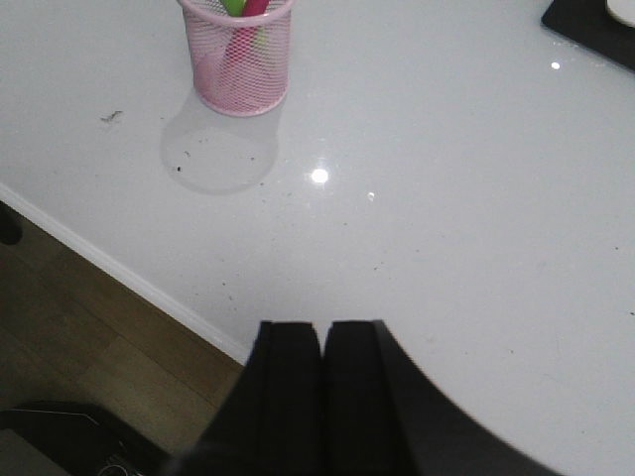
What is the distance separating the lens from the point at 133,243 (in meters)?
0.350

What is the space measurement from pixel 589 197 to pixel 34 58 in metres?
0.480

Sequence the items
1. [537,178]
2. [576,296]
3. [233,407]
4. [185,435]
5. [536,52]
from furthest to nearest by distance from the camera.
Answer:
[185,435] > [536,52] > [537,178] > [576,296] > [233,407]

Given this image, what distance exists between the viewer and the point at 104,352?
976 millimetres

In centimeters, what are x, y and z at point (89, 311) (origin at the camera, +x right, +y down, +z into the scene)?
(-46.0, 17.5, 100.9)

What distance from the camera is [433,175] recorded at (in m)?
0.403

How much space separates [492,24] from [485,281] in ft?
0.925

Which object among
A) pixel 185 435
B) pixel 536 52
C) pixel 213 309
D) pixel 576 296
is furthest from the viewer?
pixel 185 435

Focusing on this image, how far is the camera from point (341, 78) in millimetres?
443

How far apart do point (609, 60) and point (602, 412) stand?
1.122ft

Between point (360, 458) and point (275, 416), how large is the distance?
0.050 ft

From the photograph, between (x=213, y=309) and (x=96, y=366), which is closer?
(x=213, y=309)

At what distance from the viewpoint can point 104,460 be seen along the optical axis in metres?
0.809

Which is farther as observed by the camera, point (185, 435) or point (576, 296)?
point (185, 435)

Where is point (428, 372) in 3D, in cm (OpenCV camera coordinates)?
(7.6, 9.7, 32.7)

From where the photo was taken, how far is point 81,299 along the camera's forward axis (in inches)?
40.10

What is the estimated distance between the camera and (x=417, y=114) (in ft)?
1.415

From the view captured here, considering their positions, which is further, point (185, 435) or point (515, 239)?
point (185, 435)

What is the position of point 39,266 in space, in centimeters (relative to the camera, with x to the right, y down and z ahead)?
(-58.3, 8.4, 104.4)

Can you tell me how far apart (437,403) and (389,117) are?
0.369m

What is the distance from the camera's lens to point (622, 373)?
340mm

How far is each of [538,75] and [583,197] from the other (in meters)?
0.134

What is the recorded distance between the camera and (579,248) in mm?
383
